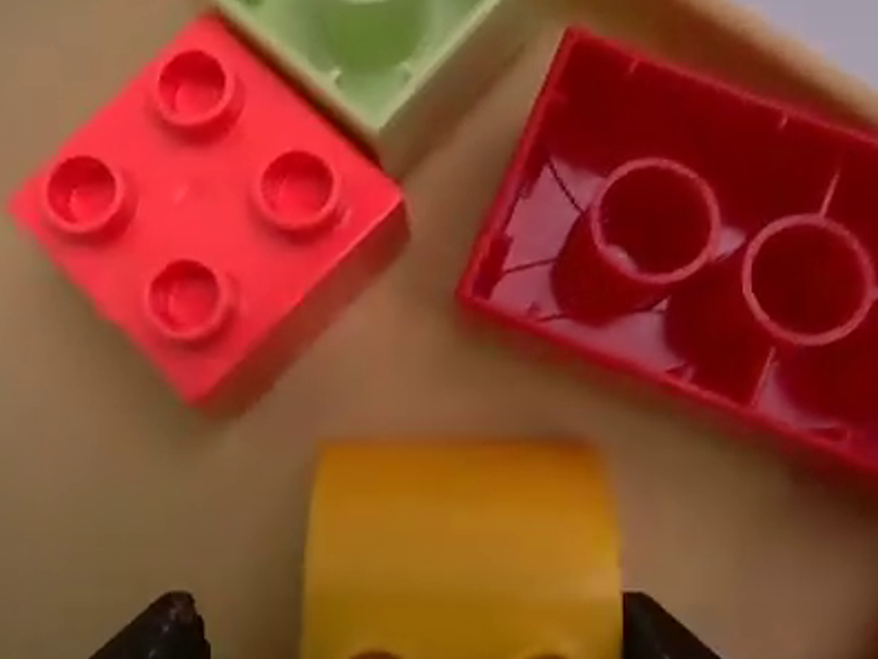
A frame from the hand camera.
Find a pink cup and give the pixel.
There isn't a pink cup in this view.

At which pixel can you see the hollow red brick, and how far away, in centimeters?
x=779, y=278, 9.4 cm

